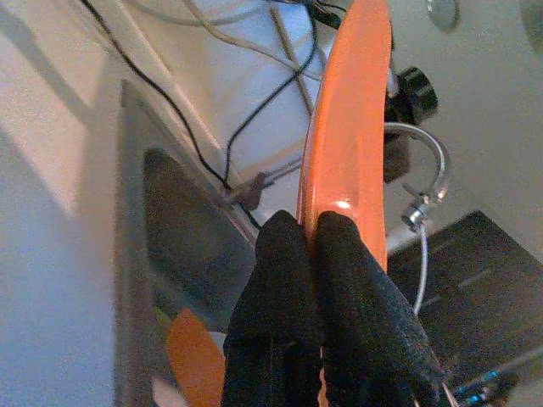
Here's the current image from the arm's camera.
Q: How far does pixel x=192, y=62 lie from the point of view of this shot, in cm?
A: About 47 cm.
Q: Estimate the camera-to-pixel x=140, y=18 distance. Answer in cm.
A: About 41 cm.
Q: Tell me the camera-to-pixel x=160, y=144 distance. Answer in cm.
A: About 41 cm.
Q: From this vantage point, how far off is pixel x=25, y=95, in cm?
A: About 20 cm.
